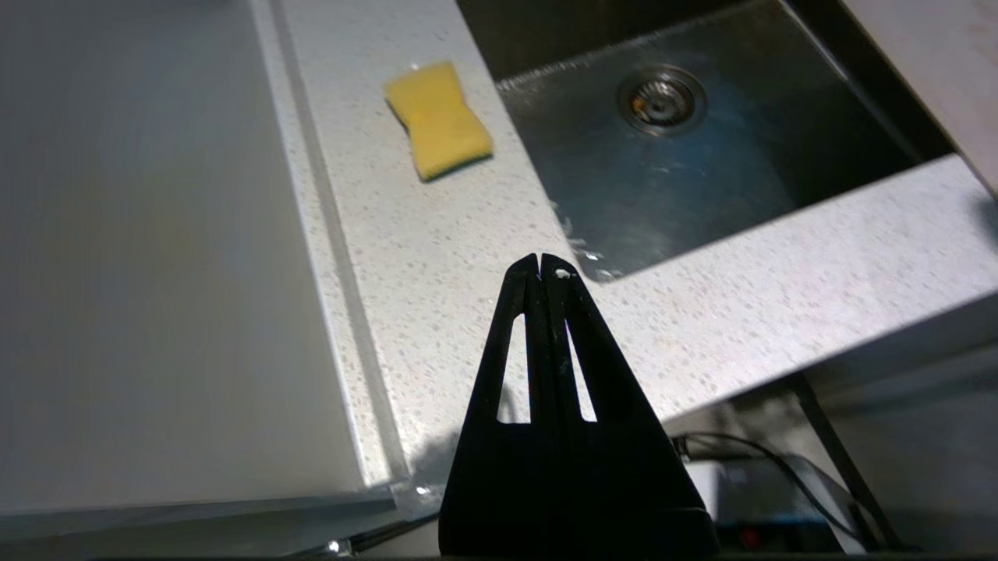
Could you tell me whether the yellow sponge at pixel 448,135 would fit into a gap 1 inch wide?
no
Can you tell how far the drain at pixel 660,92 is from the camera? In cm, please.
Roughly 69.2 centimetres.
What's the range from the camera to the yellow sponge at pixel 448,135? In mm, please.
About 389 millimetres.
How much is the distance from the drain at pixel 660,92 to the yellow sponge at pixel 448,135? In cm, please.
42.6 centimetres or so.
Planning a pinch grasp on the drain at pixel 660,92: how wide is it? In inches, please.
About 4.6 inches, judging by the image.
